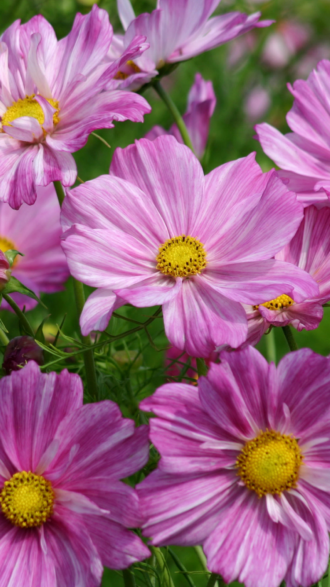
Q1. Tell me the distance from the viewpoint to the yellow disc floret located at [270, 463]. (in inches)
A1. 11.5 inches

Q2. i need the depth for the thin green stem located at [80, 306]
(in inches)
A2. 12.9 inches

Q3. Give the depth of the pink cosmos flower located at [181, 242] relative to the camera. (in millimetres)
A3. 336 millimetres

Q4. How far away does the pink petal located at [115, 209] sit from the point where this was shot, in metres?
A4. 0.321 metres

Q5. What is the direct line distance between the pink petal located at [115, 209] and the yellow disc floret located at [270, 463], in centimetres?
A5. 9.1 centimetres

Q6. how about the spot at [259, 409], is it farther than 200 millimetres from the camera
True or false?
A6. True

